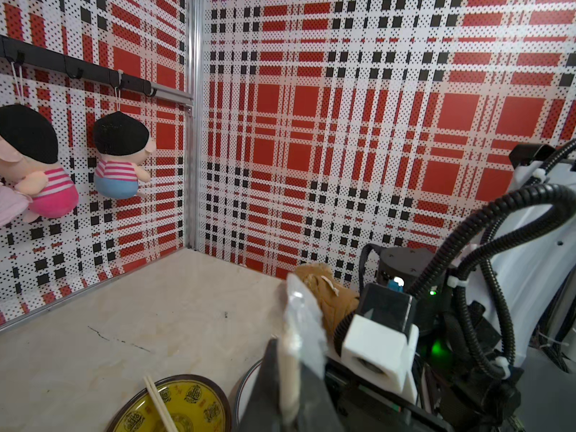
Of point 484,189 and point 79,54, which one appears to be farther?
point 484,189

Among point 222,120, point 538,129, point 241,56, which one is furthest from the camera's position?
point 222,120

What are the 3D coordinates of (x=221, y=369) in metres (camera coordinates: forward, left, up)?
(0.417, 0.113, -0.245)

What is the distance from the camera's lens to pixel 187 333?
1.566ft

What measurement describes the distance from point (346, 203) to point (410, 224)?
0.550 ft

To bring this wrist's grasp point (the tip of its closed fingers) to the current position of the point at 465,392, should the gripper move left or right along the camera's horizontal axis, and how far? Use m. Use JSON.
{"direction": "right", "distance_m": 0.236}

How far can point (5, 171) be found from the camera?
366 millimetres

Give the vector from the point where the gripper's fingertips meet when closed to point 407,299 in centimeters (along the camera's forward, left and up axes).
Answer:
(5.1, -7.2, 0.3)

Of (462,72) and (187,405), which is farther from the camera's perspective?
(462,72)

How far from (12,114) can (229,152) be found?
47.1cm

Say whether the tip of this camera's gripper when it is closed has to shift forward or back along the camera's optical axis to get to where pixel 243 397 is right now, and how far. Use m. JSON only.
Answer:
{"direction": "forward", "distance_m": 0.261}

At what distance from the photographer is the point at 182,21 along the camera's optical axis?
681 millimetres

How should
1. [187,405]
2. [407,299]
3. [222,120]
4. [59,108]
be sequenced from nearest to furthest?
[407,299]
[187,405]
[59,108]
[222,120]

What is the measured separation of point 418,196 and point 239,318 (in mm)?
509

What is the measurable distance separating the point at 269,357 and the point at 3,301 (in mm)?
683

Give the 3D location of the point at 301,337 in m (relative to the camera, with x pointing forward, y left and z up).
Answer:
(0.078, -0.004, -0.036)

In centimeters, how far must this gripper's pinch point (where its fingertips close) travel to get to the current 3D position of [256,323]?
47.1

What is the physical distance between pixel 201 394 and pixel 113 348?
0.19 m

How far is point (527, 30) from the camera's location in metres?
0.48

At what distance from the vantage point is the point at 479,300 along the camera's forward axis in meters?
0.28

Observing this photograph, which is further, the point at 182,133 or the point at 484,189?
the point at 182,133

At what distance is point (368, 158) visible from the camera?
2.079ft

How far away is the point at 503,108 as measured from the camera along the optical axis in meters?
0.52

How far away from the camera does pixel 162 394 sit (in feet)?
1.17

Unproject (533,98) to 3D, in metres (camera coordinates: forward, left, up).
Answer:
(0.501, -0.506, 0.227)

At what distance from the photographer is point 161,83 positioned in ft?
2.15

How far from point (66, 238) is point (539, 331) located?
3.622ft
